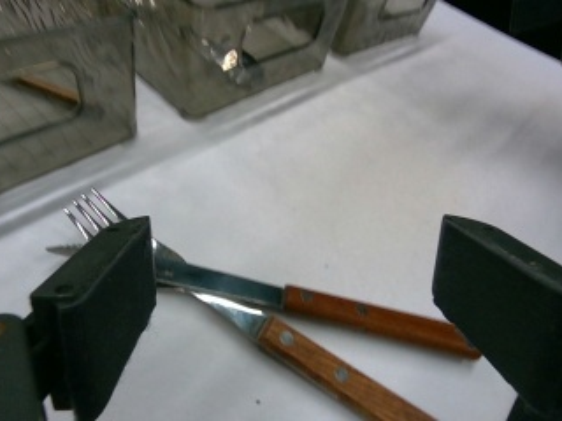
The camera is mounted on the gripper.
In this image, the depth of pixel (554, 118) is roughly 15.2 inches.
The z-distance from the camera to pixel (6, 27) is 10.5 inches.
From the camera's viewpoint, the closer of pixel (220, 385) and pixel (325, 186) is pixel (220, 385).
